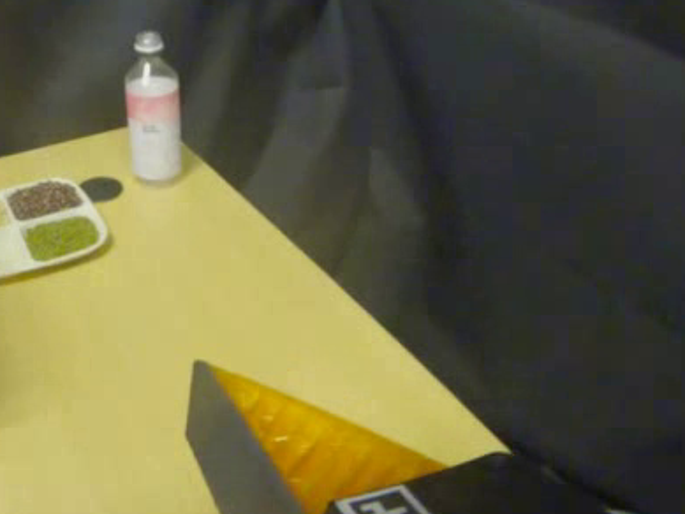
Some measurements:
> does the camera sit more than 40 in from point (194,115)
no
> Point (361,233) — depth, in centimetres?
about 101.7 cm
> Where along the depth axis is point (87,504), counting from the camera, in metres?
about 0.316 m
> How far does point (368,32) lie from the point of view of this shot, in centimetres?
about 80.4 cm
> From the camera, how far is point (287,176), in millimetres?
about 904 mm
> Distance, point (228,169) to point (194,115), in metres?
about 0.126 m
